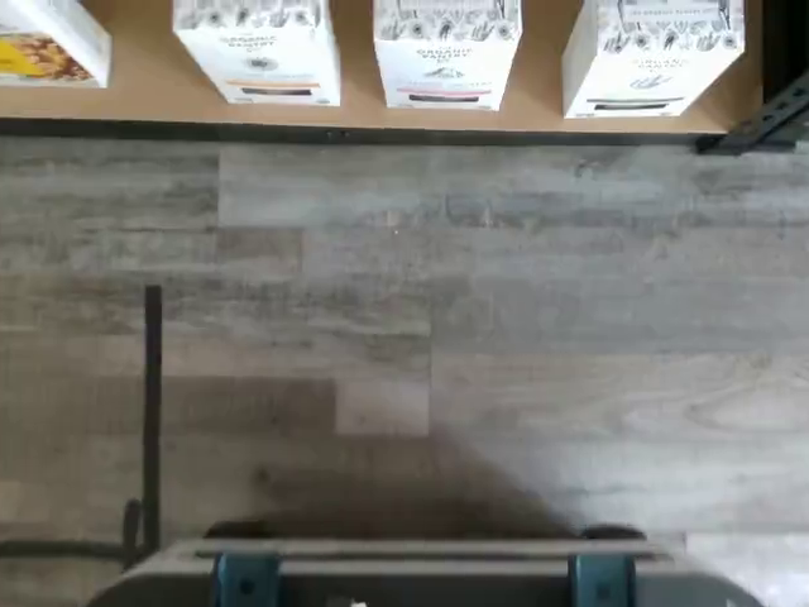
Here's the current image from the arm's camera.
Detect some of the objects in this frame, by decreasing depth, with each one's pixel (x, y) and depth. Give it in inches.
1. white tea box: [42, 42]; 27.8 in
2. white tea box: [281, 52]; 26.9 in
3. white tea box: [431, 53]; 25.9 in
4. white tea box: [633, 58]; 25.2 in

